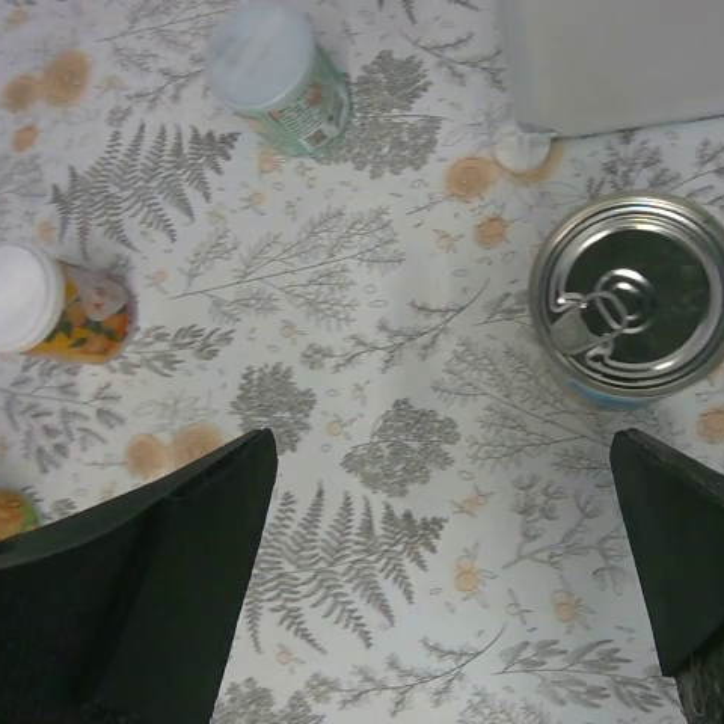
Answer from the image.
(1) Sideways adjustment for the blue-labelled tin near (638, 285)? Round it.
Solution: 3 inches to the right
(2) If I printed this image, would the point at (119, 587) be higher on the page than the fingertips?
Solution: no
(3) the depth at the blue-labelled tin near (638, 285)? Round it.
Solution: 9 inches
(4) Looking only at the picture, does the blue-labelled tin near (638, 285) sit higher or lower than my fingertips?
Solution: higher
